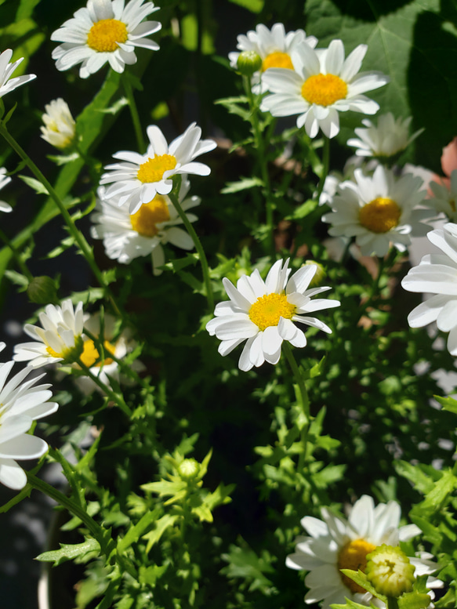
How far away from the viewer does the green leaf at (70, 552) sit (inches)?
6.8 in.
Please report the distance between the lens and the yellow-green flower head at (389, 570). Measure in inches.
6.2 in.
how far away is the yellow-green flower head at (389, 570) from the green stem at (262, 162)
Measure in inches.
4.6 in.
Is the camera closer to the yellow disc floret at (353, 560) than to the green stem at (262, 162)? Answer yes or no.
Yes.
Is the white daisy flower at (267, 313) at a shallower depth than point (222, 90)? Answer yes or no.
Yes.
